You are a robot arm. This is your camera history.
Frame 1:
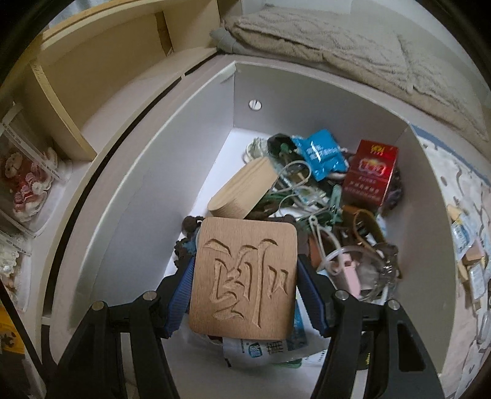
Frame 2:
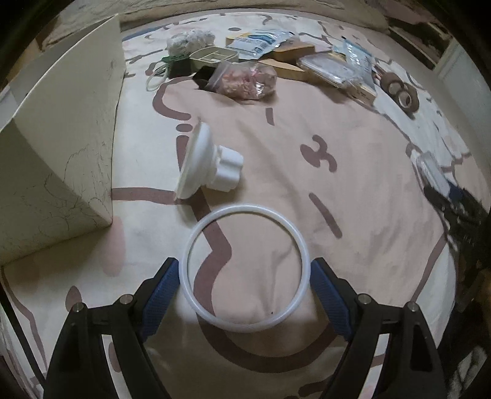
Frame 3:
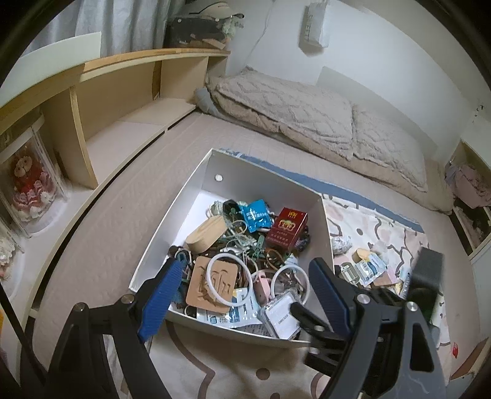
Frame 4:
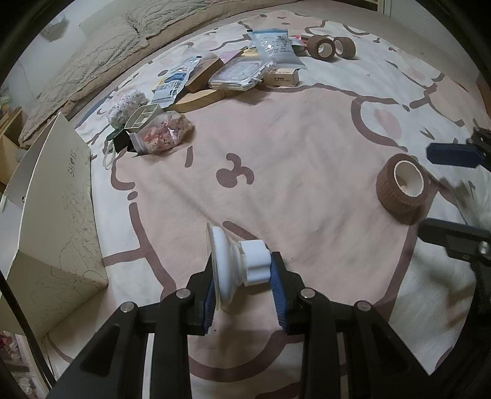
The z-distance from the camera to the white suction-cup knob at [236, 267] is 9.9 cm.
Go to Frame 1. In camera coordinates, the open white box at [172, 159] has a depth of 13.7 cm.
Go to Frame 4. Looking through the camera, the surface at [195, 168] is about 17.0 cm away.
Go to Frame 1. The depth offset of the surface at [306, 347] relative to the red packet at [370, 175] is -6.5 cm.
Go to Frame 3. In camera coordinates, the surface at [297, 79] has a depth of 88.8 cm.
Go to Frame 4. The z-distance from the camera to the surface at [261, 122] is 17.3 cm.
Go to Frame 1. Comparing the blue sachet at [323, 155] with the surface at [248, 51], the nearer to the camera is the blue sachet at [323, 155].
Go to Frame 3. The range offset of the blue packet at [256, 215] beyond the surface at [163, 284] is 29.1 cm.
